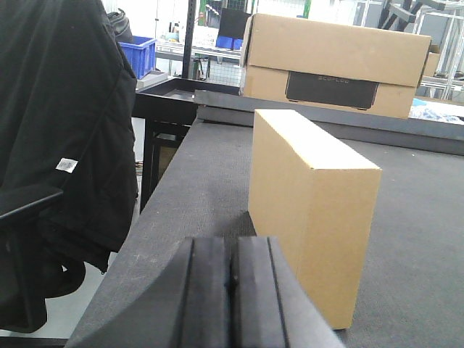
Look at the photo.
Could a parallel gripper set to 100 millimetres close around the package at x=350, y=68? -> No
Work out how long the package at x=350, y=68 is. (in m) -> About 0.479 metres
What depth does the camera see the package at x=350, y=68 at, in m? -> About 0.958 metres
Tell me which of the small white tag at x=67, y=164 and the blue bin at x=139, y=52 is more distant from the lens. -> The blue bin
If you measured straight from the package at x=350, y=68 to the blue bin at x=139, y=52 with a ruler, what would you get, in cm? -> About 97.1 centimetres
